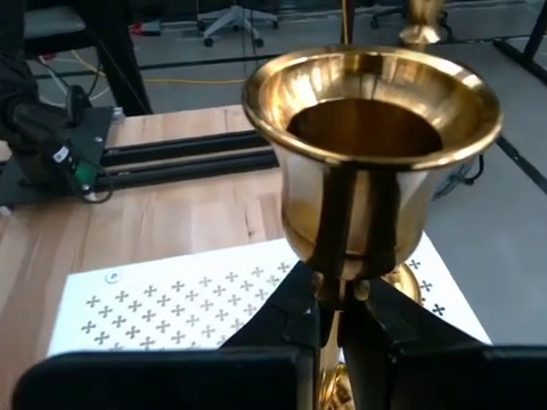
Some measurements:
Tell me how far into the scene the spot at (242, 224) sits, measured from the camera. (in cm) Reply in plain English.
From the lens, the spot at (242, 224) is about 47.0 centimeters away.
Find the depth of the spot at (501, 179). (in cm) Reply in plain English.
The depth of the spot at (501, 179) is 186.2 centimeters.
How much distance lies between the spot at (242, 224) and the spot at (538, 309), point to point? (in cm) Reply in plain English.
Straight-line distance, the spot at (242, 224) to the spot at (538, 309): 141.6 centimeters.
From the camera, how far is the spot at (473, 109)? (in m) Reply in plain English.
The spot at (473, 109) is at a depth of 0.074 meters.
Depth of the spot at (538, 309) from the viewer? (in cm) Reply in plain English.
From the viewpoint of this photo, the spot at (538, 309) is 133.6 centimeters away.
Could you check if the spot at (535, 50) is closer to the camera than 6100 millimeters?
yes
